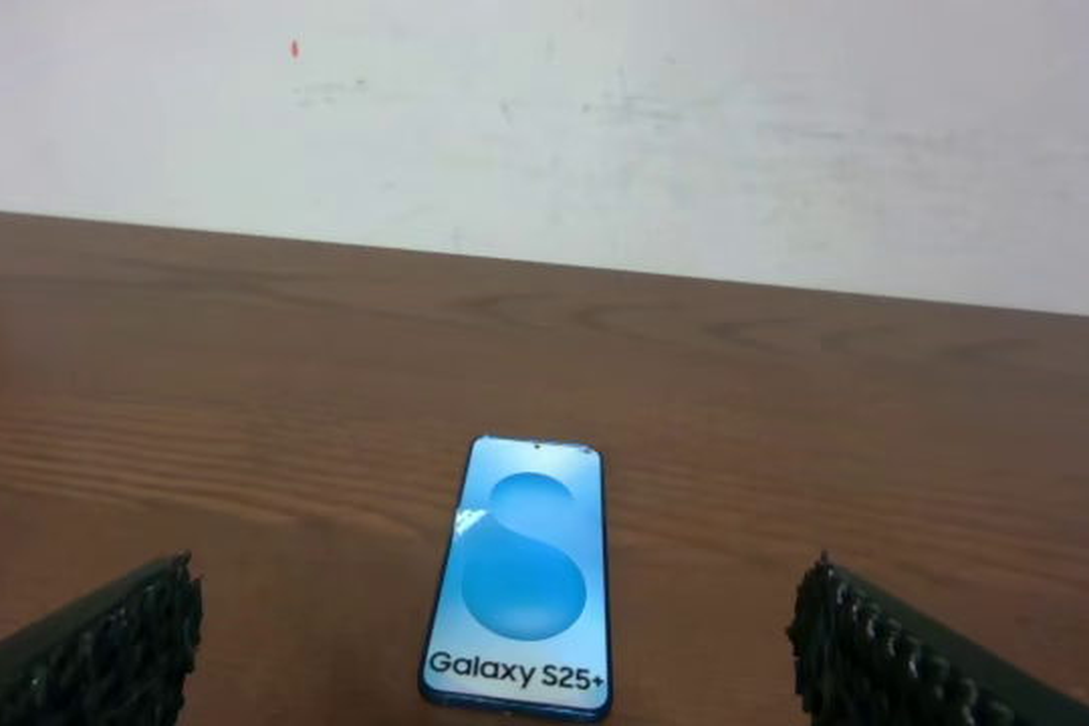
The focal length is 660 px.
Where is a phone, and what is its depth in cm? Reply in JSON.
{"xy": [519, 636], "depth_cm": 26.7}
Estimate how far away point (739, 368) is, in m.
0.481
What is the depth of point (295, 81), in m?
0.550
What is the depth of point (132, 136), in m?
0.580
